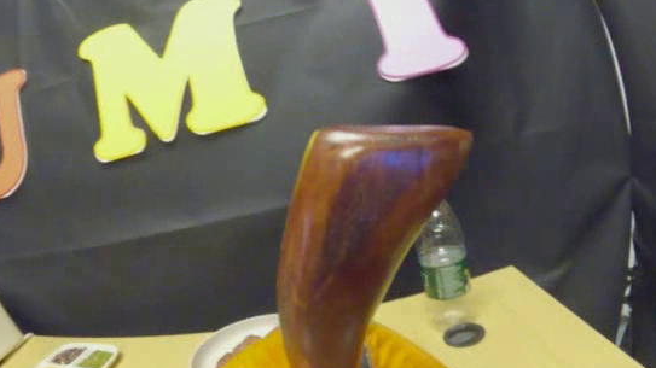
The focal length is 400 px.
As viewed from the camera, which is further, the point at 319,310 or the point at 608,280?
the point at 608,280

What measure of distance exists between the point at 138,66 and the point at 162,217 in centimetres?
33.6

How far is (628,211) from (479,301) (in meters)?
0.50

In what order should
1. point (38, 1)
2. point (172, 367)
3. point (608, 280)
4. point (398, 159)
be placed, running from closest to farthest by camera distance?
point (398, 159)
point (172, 367)
point (38, 1)
point (608, 280)

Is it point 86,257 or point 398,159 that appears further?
point 86,257

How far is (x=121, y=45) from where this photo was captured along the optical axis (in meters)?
0.65

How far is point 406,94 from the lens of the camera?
661 millimetres

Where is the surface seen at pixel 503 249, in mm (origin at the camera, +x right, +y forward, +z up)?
(352, 712, -152)

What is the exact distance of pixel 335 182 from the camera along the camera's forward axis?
0.238 ft

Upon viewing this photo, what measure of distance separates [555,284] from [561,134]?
15.04 inches

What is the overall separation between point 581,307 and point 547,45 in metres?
0.69

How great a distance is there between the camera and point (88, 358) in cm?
50.0

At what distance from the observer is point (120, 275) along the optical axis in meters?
0.68

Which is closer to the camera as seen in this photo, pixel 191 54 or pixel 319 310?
pixel 319 310

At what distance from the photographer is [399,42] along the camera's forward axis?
642 millimetres

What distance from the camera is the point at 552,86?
0.65 m

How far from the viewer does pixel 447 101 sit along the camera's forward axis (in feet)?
2.18

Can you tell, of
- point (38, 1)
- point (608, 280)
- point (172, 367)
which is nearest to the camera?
point (172, 367)

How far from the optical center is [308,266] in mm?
78

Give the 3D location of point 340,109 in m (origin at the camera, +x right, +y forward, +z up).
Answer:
(0.021, 0.667, 0.149)

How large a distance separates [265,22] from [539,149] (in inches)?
23.53

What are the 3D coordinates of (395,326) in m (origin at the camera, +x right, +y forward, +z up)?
(0.096, 0.514, -0.233)

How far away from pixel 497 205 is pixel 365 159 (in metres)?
0.70
